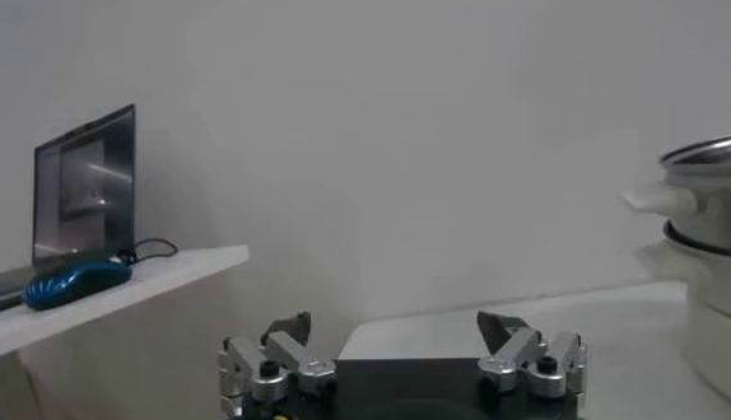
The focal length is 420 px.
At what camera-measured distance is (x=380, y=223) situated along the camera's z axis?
75.3cm

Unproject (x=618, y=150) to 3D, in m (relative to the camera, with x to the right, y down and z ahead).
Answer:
(0.388, -0.091, 0.641)

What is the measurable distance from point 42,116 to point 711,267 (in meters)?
1.163

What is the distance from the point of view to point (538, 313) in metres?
0.646

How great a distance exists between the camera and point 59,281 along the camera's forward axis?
0.393 meters

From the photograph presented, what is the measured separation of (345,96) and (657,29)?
47.7 cm

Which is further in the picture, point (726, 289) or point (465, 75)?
point (465, 75)

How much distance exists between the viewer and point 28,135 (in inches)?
36.59

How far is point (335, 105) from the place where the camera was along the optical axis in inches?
29.16

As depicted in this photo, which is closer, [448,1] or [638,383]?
[638,383]

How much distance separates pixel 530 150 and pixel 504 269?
20.1 cm

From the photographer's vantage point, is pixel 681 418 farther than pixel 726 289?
Yes

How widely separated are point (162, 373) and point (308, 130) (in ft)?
2.093

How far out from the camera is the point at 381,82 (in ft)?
2.344

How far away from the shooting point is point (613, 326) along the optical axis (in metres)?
0.552

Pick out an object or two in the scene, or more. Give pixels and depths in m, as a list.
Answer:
- laptop [84,185]: 0.774 m
- blue mouse [73,281]: 0.397 m

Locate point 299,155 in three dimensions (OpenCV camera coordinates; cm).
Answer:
(-11.9, -9.8, 77.1)

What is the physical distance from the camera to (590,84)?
0.637m
